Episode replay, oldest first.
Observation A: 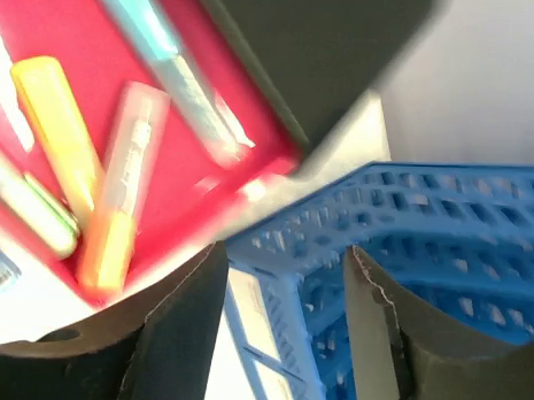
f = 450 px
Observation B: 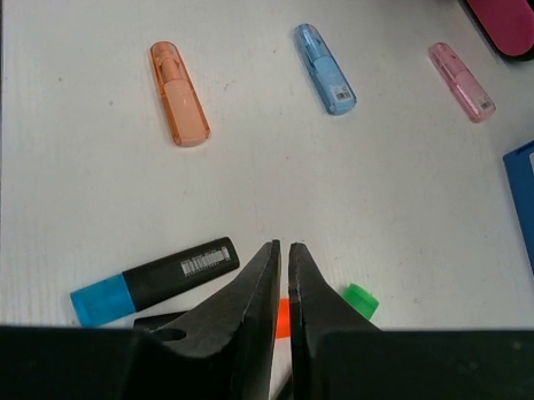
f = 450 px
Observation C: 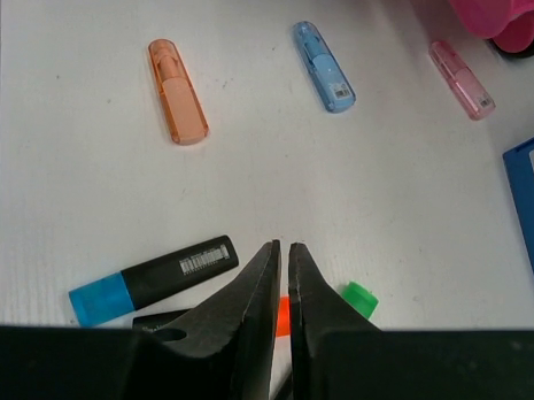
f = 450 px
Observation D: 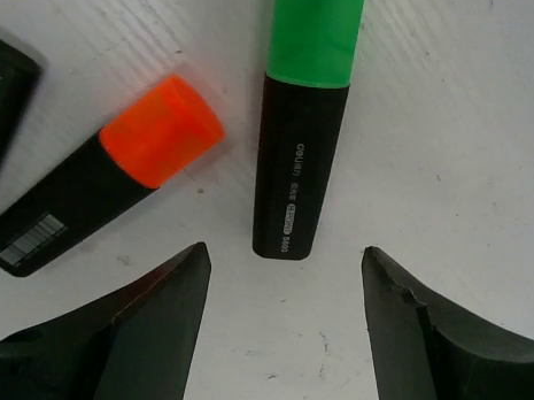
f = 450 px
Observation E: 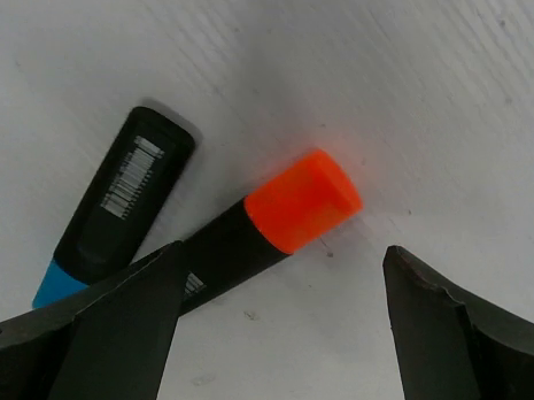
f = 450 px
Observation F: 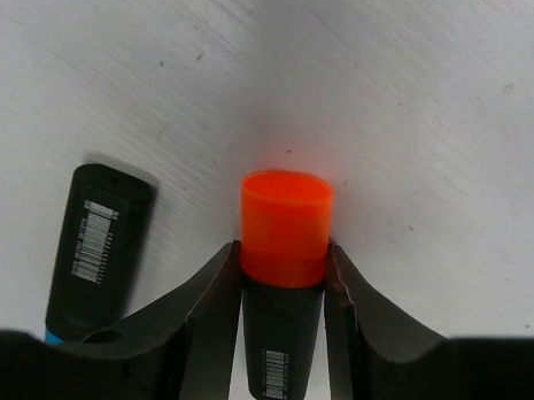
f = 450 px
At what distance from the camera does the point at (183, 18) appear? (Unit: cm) roughly 11.2 centimetres
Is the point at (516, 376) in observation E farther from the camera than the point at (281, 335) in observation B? no
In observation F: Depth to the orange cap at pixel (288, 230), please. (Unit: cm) roughly 12.6 centimetres
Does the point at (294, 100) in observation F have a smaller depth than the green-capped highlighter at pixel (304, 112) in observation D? yes
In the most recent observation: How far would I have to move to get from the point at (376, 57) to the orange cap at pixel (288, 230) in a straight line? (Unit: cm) roughly 5.1 centimetres
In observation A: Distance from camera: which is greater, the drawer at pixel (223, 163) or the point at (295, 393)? the point at (295, 393)
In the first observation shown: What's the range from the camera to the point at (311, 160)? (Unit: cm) roughly 29.9 centimetres
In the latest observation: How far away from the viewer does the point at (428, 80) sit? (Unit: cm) roughly 11.0 centimetres
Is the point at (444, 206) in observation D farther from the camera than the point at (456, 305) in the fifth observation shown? yes
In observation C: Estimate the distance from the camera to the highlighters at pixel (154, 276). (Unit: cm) roughly 29.2 centimetres
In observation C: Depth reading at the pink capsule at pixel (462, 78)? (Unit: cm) roughly 40.5 centimetres
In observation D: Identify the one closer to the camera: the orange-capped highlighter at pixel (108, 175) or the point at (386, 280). the point at (386, 280)
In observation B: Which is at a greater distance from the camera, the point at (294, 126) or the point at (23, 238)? the point at (294, 126)
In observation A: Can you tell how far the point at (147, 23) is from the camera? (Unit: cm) roughly 26.6 centimetres
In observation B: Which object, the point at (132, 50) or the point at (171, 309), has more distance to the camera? the point at (132, 50)
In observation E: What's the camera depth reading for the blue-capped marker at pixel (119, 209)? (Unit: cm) roughly 16.4 centimetres
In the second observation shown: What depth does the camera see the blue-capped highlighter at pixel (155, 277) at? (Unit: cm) roughly 29.3 centimetres
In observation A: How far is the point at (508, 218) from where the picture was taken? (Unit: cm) roughly 38.4 centimetres
